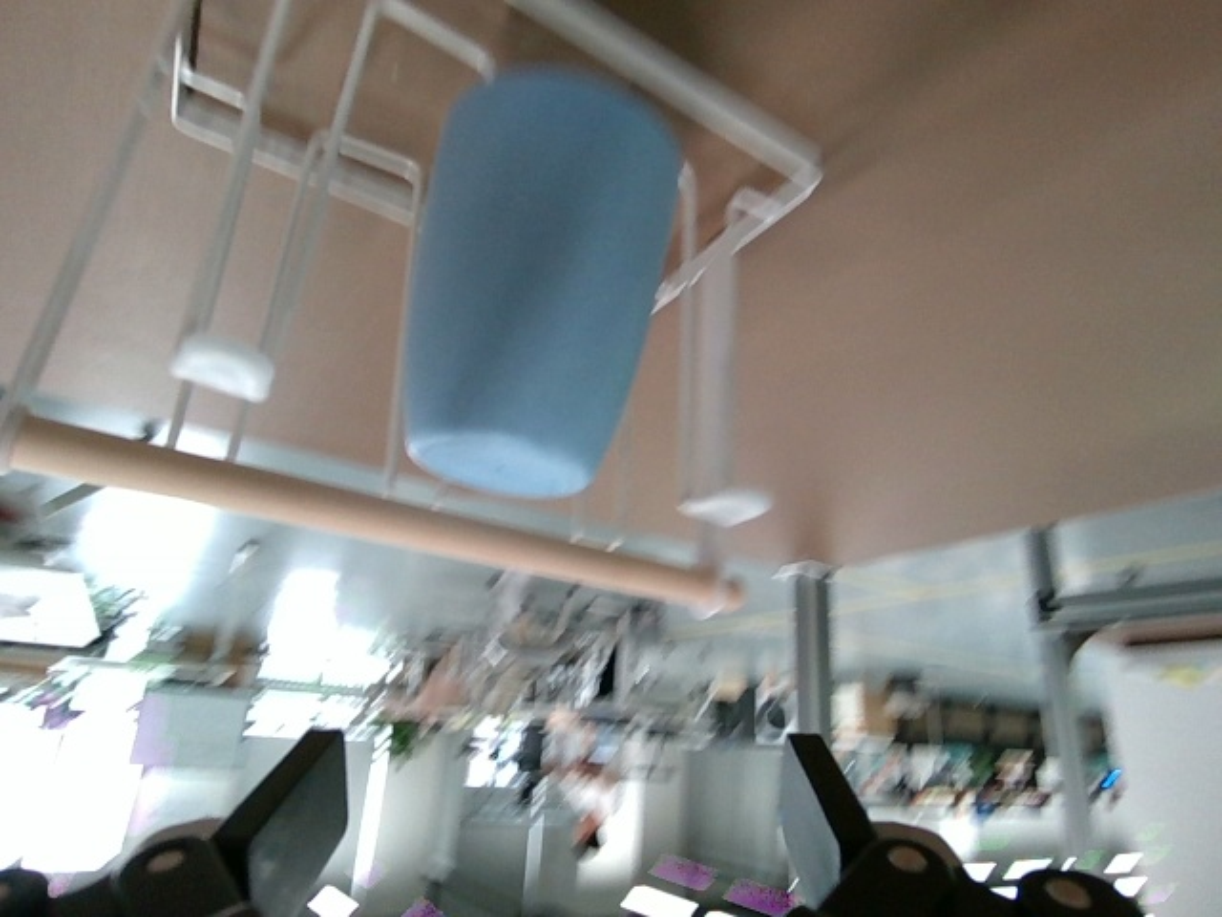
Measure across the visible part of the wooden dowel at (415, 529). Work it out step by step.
Real span ~ 22.9 cm
Endpoints: (17, 440), (740, 603)
Apparent span = sqrt((740 - 17)**2 + (603 - 440)**2) = 741 px
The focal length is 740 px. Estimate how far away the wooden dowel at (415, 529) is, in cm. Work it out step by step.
Depth = focal length * real span / apparent span = 740 * 22.9 / 741 = 22.9 cm
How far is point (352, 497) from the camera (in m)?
0.220
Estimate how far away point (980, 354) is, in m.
0.428
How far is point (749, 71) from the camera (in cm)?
25.9
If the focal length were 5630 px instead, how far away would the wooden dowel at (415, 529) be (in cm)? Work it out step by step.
Depth = focal length * real span / apparent span = 5630 * 22.9 / 741 = 174.0 cm
